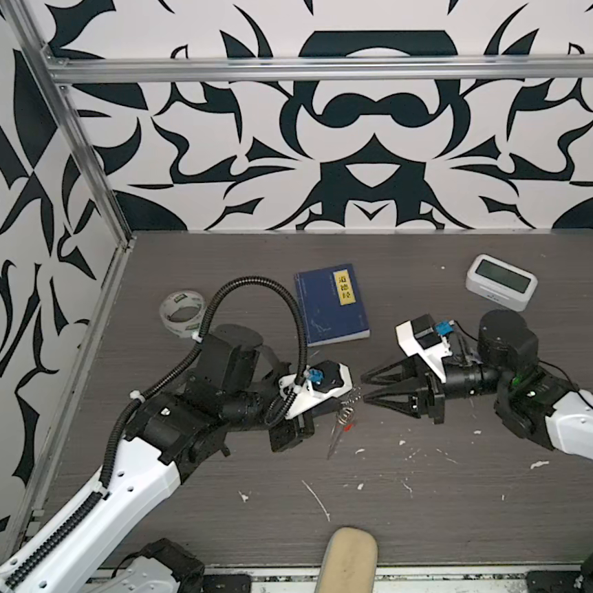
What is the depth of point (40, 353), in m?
0.961
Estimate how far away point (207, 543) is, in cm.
81.5
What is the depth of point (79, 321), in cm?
108.9
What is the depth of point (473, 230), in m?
1.283
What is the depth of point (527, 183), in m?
1.183
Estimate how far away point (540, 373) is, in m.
0.677
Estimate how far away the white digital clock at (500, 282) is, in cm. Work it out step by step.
Physical span ≈ 14.6 cm
Edges: (466, 270), (535, 294)
Span in the image = sqrt((535 - 466)^2 + (294 - 270)^2) = 73 px
Focal length ≈ 520 px
Distance from the camera = focal length * physical span / span in the image = 520 * 14.6 / 73 = 104.0 cm
